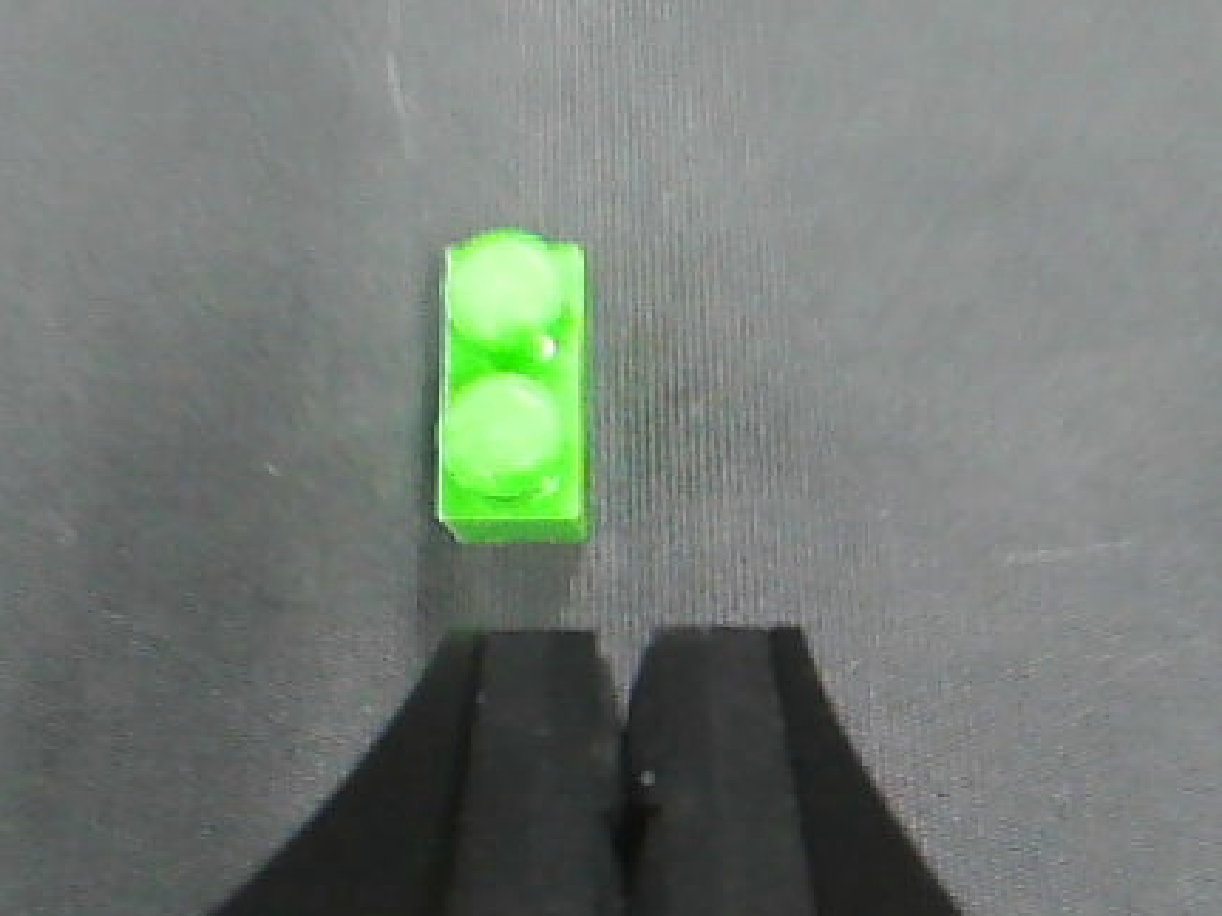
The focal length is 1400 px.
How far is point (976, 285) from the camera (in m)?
0.337
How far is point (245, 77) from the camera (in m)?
0.360
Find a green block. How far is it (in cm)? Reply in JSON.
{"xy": [514, 287], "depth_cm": 29.4}
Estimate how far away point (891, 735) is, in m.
0.310
